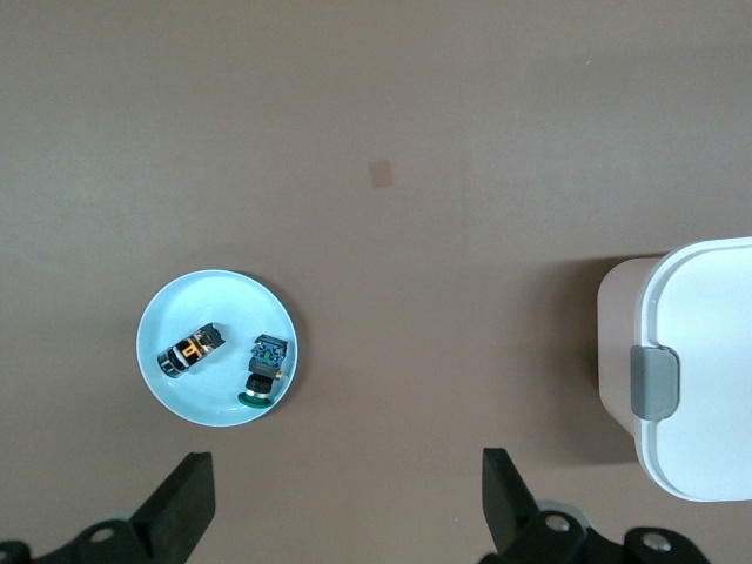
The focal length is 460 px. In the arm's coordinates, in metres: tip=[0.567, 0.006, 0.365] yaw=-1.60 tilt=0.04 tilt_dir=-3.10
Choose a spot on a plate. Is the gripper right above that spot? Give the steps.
Plate: at (226, 299)
Spot straight below the gripper: (370, 300)
Error right in the image ≈ -0.168 m
Error up in the image ≈ 0.006 m
Image right, in the arm's axes = (cos(yaw), sin(yaw)) = (cos(-1.60), sin(-1.60)) = (-0.029, -1.000)
Image up, in the arm's axes = (-sin(yaw), cos(yaw)) = (1.000, -0.029)
Move = error right · image right + error up · image up = -0.168 · (-0.029, -1.000) + 0.006 · (1.000, -0.029) = (0.011, 0.168) m
New position = tip + move = (0.567, 0.006) + (0.011, 0.168) = (0.578, 0.174) m
Distance to move = √(0.011² + 0.168²) = 0.168 m
Lined up (within 0.02 m)? 0.168 ≥ 0.02, so no
